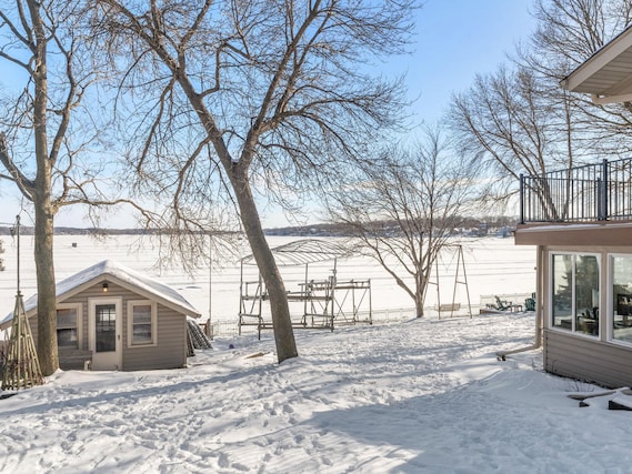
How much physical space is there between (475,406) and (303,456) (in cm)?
335

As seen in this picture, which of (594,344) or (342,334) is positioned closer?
(594,344)

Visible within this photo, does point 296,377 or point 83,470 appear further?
point 296,377

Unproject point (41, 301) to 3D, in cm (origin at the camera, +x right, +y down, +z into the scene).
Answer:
(-585, 137, 1038)

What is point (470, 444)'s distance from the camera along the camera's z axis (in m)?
5.68

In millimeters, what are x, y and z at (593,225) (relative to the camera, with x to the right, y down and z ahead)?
(5046, -202, 8756)

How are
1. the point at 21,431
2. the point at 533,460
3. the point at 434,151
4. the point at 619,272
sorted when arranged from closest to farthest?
1. the point at 533,460
2. the point at 21,431
3. the point at 619,272
4. the point at 434,151

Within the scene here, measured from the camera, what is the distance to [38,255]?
10361 mm

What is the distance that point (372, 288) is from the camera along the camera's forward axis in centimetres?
4243

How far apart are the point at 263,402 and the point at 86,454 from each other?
2718 mm

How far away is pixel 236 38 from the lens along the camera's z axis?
10.7 metres

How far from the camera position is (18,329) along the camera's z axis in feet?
30.3

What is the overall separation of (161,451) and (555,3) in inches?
728

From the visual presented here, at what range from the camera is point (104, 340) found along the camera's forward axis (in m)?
13.9

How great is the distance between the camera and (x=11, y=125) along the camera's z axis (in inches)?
379

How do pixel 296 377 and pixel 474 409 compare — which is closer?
pixel 474 409

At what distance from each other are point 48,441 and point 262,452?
277 centimetres

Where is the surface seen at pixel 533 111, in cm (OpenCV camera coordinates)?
(881, -508, 1951)

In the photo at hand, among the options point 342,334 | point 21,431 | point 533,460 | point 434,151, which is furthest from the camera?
point 434,151

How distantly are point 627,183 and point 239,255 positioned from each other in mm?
10261

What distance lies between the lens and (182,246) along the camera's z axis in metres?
13.3

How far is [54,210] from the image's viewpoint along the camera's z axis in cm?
1091

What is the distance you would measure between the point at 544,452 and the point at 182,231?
10393mm
